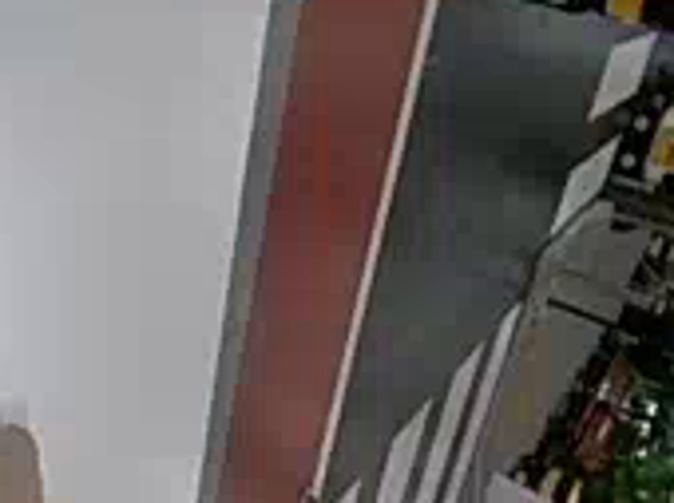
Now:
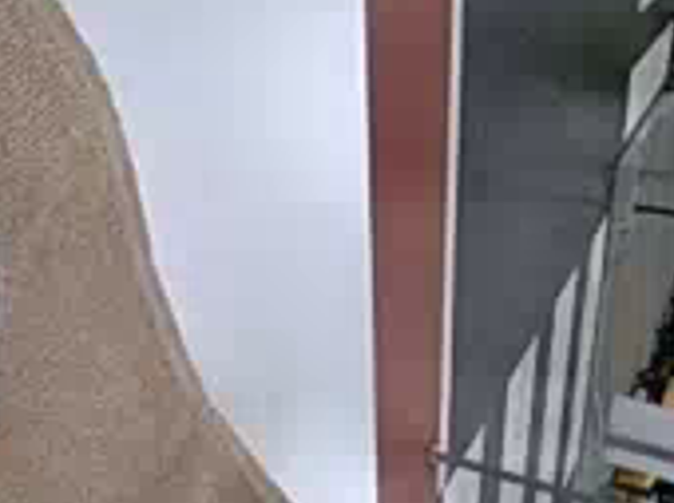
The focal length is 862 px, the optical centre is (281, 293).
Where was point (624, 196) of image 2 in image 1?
[542, 287]
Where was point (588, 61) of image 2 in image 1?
[533, 153]
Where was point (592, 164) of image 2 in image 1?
[517, 250]
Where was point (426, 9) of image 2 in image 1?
[383, 79]
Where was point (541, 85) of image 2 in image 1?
[480, 169]
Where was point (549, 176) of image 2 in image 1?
[472, 254]
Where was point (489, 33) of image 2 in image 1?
[440, 112]
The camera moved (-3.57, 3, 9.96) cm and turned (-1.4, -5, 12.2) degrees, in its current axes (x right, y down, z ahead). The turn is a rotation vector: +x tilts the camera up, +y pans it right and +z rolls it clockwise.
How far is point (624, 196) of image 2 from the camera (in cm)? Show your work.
In image 1: (542, 287)
Lens distortion: small
Corrected for the turn = (542, 287) rotated by (1.4, 5, -12.2) degrees = (617, 201)
Shift in x = 617 - 624 = -7 px, too small to triangulate
Depth ≈ 653.1 cm
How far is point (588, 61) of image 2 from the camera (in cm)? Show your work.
In image 1: (533, 153)
Lens distortion: small
Corrected for the turn = (533, 153) rotated by (1.4, 5, -12.2) degrees = (579, 67)
Shift in x = 579 - 588 = -9 px, too small to triangulate
Depth ≈ 490.9 cm
